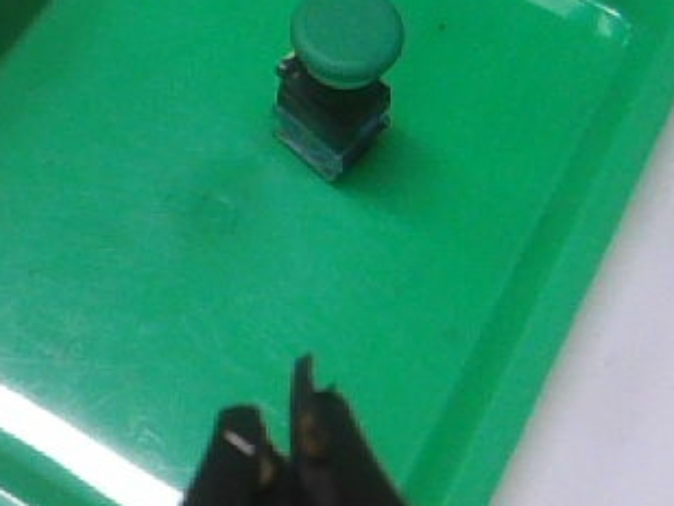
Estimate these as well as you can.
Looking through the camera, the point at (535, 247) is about 16.0 in away.
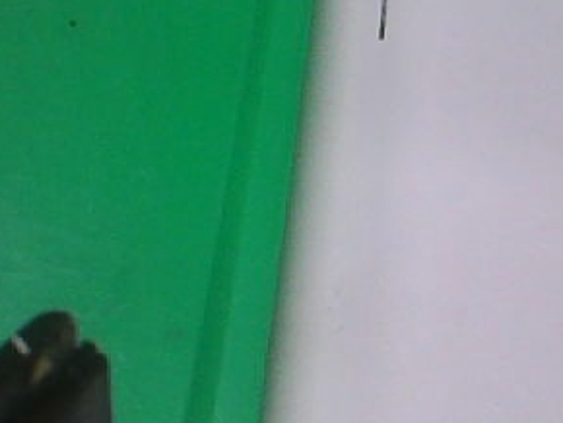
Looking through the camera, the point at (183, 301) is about 13.2 in away.
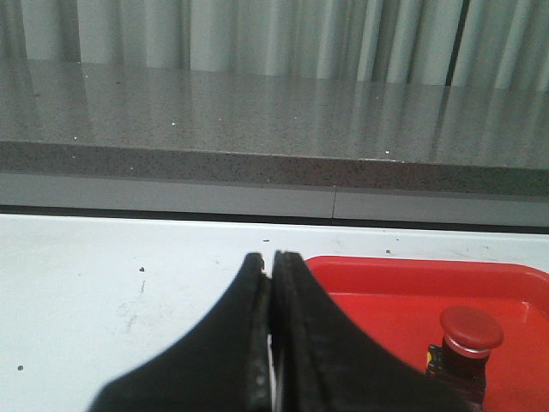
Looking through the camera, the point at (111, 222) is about 21.0 in away.
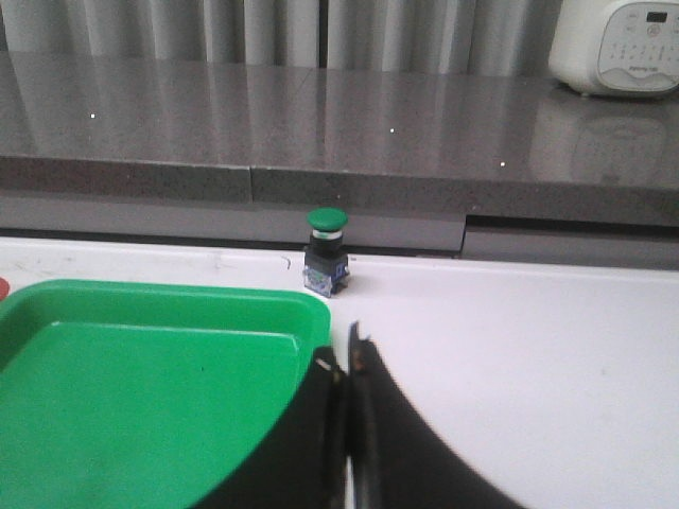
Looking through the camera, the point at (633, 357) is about 17.0 in away.
